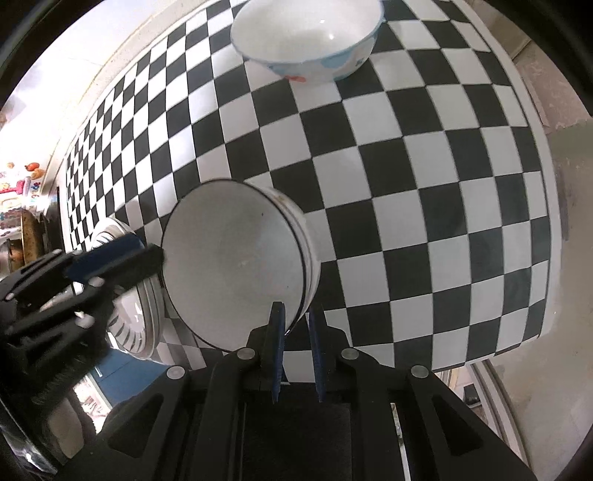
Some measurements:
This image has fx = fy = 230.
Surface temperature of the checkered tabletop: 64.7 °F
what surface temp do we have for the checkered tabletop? 64.7 °F
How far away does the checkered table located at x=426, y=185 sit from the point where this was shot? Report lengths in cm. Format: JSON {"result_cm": 14.3}
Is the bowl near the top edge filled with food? No, that bowl looks empty.
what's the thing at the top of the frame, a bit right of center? a white and light blue bowl
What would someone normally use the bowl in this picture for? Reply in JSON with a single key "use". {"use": "holding food such as soup or cereal"}
